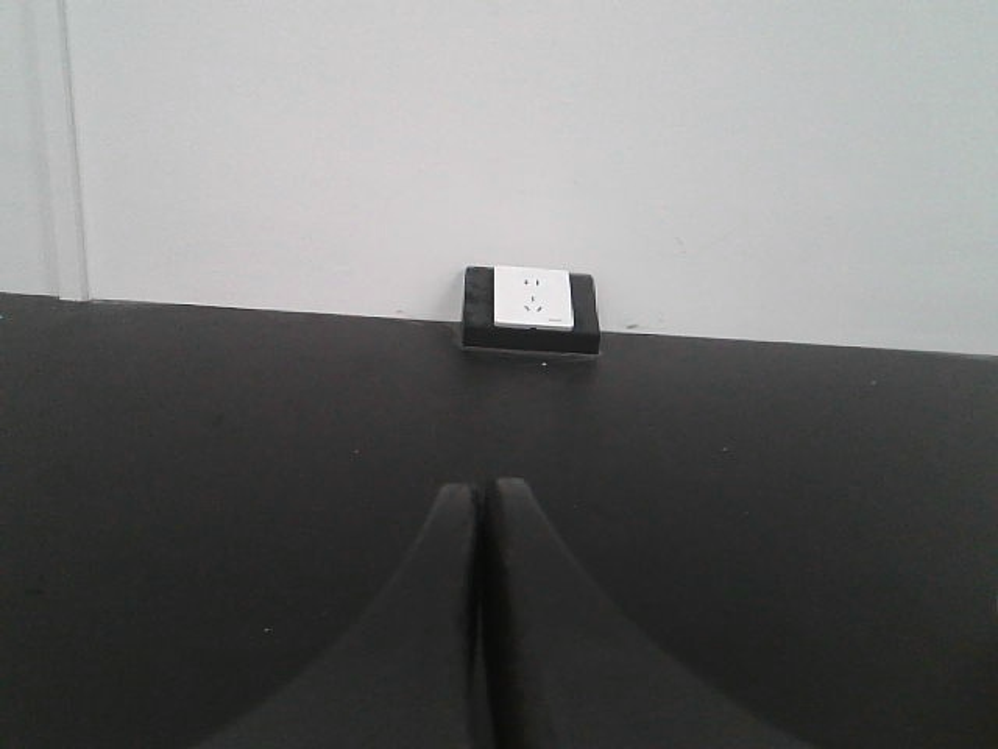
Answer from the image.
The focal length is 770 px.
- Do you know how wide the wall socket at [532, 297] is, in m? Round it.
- 0.08 m.
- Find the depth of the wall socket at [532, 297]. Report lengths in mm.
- 836 mm.
